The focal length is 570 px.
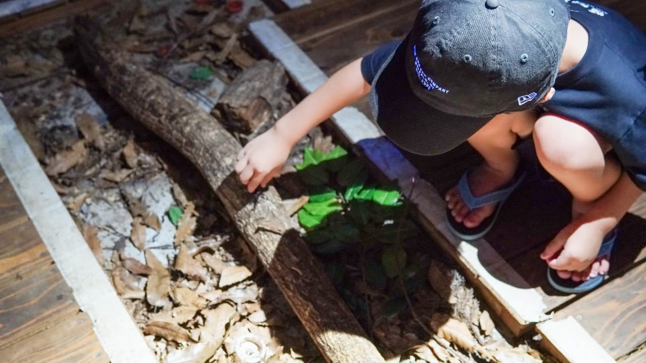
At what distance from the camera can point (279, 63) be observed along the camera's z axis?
9.21ft

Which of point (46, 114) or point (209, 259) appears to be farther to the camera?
point (46, 114)

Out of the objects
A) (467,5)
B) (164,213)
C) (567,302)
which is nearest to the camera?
(467,5)

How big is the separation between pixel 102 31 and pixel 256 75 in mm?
891

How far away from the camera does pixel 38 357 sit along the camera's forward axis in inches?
71.9

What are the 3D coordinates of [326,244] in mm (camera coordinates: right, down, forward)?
(15, 248, 2221)

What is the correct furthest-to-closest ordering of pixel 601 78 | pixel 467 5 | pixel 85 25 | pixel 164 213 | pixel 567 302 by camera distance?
pixel 85 25 → pixel 164 213 → pixel 567 302 → pixel 601 78 → pixel 467 5

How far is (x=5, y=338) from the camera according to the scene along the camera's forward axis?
185 cm

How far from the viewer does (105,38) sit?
113 inches

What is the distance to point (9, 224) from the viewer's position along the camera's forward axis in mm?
2145

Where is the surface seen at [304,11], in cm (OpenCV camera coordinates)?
(-10, -93, 310)

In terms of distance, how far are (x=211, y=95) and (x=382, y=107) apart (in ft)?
4.61

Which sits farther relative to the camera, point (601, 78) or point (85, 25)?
point (85, 25)

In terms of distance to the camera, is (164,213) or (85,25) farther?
(85,25)

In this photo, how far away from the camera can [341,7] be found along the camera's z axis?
315 cm

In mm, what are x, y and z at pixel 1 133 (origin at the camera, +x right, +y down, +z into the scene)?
(-1406, -208, 2477)

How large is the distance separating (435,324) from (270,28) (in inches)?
69.5

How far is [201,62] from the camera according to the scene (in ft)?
10.0

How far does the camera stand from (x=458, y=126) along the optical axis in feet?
5.36

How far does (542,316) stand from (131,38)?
2.54 meters

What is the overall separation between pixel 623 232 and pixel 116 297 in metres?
1.88

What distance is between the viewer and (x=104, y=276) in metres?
2.02

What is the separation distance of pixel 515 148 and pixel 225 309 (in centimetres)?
126
